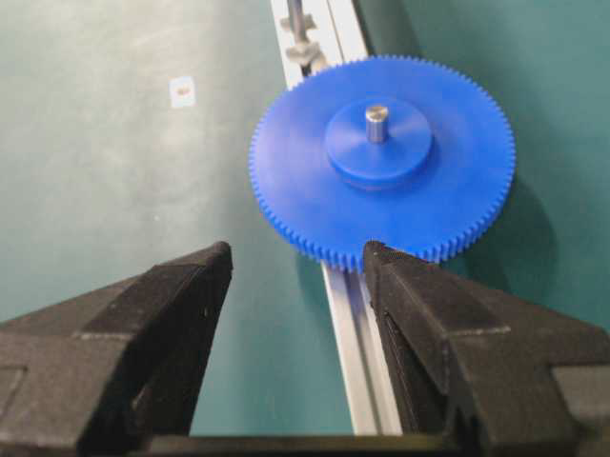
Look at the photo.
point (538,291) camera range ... 34.9 cm
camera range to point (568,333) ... 9.1 cm
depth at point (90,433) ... 7.8 cm
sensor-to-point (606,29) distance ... 45.0 cm
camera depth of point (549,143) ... 40.3 cm
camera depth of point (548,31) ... 45.6 cm
